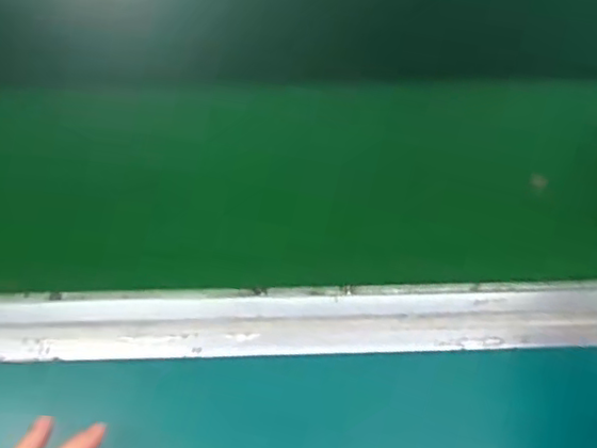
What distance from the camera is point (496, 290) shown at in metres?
0.45

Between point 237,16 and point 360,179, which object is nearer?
point 237,16

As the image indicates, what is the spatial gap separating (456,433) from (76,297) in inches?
11.20

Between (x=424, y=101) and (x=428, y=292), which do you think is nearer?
(x=428, y=292)

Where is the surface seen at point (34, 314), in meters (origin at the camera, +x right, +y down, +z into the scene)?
(-0.168, 0.056, 0.424)

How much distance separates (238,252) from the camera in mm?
863

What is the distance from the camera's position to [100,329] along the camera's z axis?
16.52 inches

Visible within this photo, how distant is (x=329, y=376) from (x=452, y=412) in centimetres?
9.1

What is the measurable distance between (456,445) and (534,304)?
0.415 ft

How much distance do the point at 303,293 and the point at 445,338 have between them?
0.09 metres

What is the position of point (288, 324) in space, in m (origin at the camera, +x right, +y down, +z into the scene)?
(-0.007, 0.061, 0.422)

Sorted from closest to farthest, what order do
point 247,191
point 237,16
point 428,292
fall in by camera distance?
point 428,292, point 237,16, point 247,191

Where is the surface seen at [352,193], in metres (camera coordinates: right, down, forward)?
(0.070, -0.042, 0.893)

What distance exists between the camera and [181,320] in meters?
0.42

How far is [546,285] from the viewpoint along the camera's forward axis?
45.5 centimetres

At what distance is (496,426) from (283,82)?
0.49m

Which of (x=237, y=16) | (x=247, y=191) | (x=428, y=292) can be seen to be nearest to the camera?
(x=428, y=292)

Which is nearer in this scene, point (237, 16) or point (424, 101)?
point (237, 16)

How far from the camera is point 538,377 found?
478 mm

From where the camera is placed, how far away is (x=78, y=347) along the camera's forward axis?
41.3cm

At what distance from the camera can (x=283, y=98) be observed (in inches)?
32.97

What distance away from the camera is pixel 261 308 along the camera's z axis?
42.9 cm

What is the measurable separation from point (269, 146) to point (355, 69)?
0.493 feet
